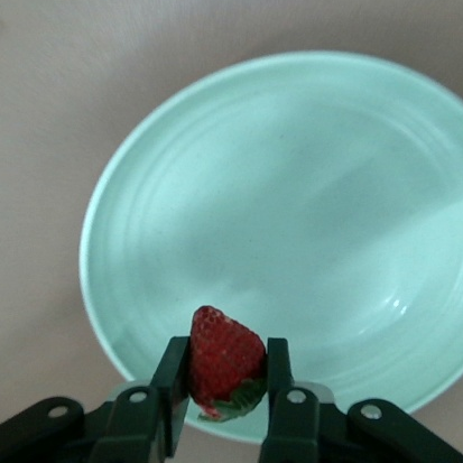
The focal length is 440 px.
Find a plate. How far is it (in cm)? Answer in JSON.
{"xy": [318, 215], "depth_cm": 20.7}
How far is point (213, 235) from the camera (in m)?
0.208
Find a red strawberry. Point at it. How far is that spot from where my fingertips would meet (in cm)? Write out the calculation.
Where the fingertips would meet: at (227, 363), depth: about 16.4 cm
Red strawberry: at (225, 357), depth: about 14.1 cm
Forward = object depth - fingertip depth = 14.1 - 16.4 = -2.3 cm
Right of the fingertips: about 0.1 cm
Down from the fingertips: about -1.1 cm
Total distance = sqrt(forward^2 + right^2 + down^2) = sqrt((-2.3)^2 + 0.1^2 + (-1.1)^2) = 2.6 cm
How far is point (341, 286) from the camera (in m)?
0.221
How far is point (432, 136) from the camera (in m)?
0.187
